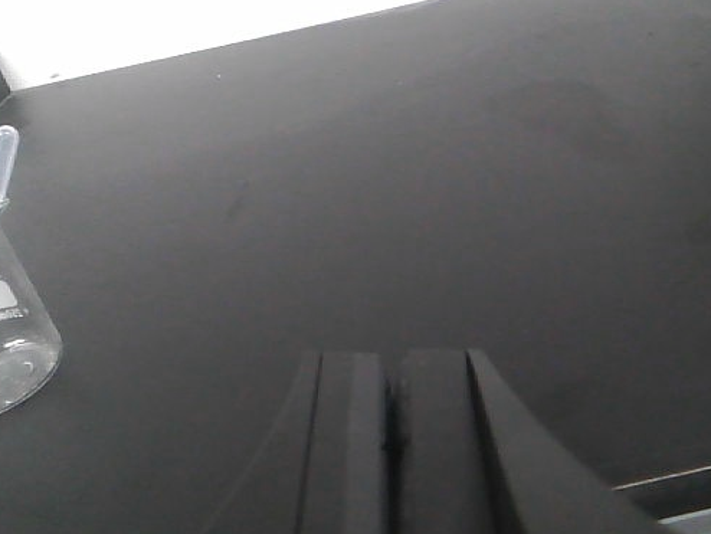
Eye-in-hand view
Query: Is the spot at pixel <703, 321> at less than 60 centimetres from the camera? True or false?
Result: true
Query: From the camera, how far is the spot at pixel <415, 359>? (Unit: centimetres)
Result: 10.8
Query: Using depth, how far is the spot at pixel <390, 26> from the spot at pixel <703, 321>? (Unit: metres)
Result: 0.576
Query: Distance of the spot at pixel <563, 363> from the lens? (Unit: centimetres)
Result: 31.7
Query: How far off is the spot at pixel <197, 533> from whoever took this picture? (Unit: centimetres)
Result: 29.1
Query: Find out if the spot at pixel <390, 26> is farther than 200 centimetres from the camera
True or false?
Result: false
